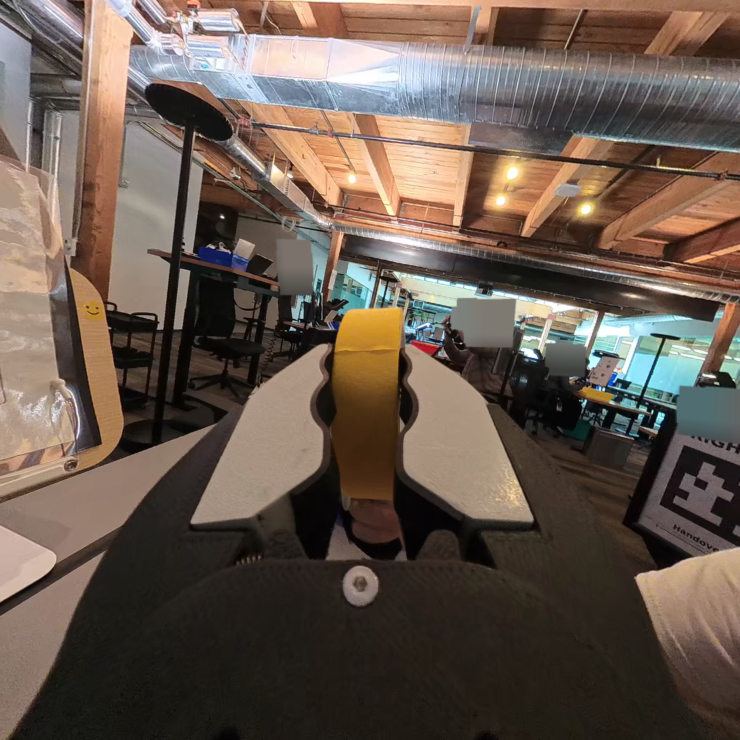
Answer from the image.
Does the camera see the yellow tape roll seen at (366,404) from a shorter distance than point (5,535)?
Yes

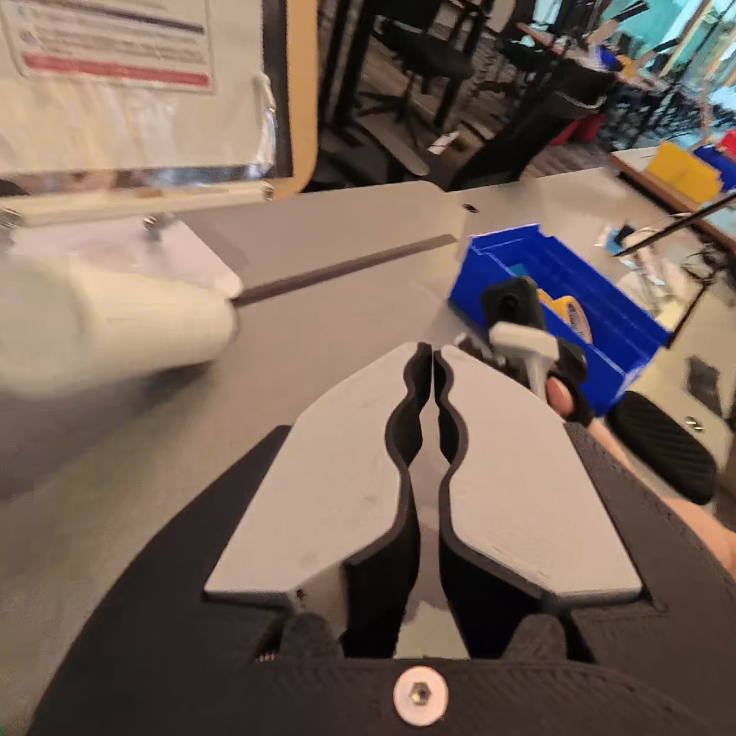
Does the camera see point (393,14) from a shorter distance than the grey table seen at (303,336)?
No

